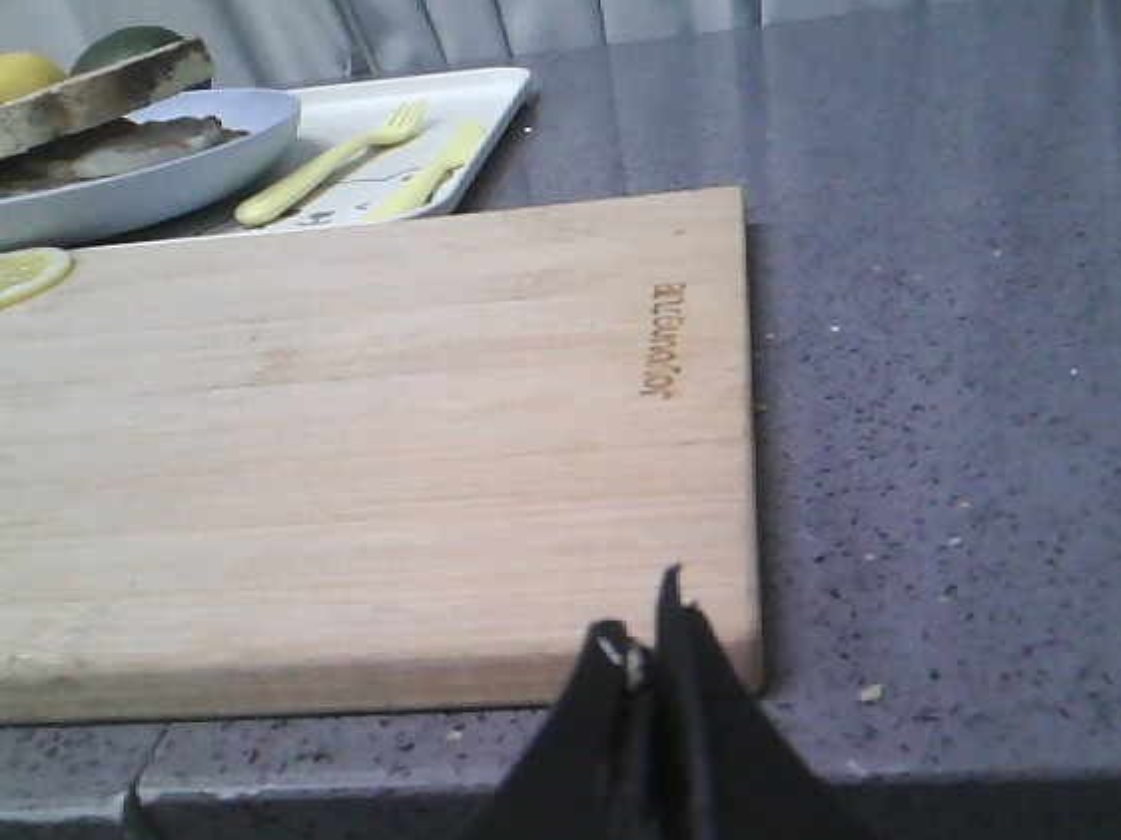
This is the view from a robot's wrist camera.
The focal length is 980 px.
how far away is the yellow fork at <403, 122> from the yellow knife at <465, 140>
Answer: 2.3 inches
